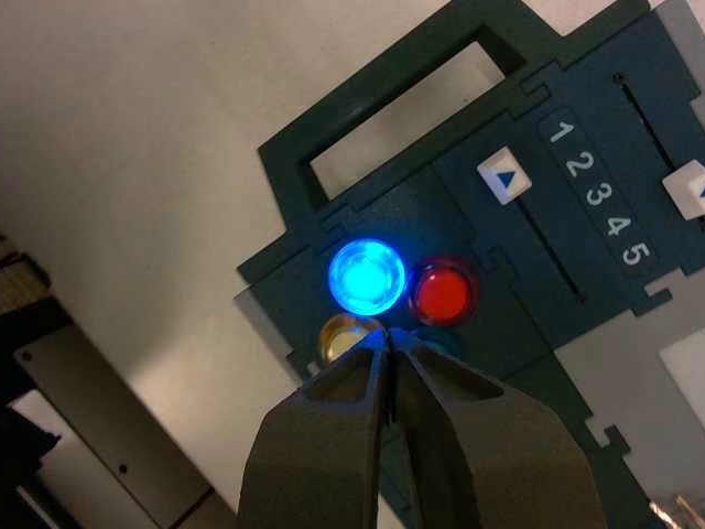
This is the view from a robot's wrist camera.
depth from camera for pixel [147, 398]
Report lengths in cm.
Estimated at 34.2 cm.
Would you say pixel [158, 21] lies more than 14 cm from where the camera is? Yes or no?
yes
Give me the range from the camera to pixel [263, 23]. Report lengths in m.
Looks like 0.271 m.
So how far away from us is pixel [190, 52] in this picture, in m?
Roughly 0.281 m.
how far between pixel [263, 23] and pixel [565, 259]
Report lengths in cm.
Somewhere around 21.2 cm.
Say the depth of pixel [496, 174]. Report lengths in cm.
17.7 cm.
